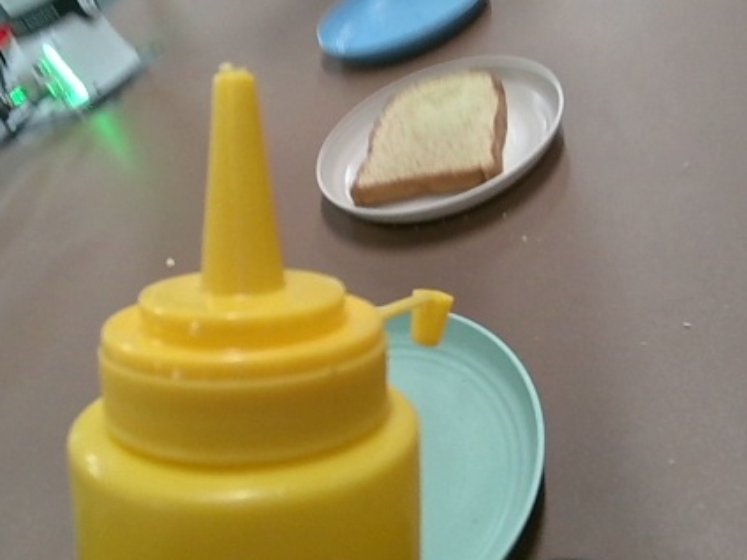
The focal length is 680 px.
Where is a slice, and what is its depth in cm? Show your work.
Position in the image: (437, 136)
Opposite edges: (369, 147), (506, 123)
Span in the image = sqrt((506 - 369)**2 + (147 - 123)**2) = 139 px
True span ~ 10.9 cm
Distance from the camera = focal length * true span / span in the image = 680 * 10.9 / 139 = 53.3 cm
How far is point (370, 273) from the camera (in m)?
0.48
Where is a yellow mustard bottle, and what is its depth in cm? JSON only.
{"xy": [245, 451], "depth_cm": 8.2}
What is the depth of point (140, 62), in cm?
105.0
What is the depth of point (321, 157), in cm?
57.1
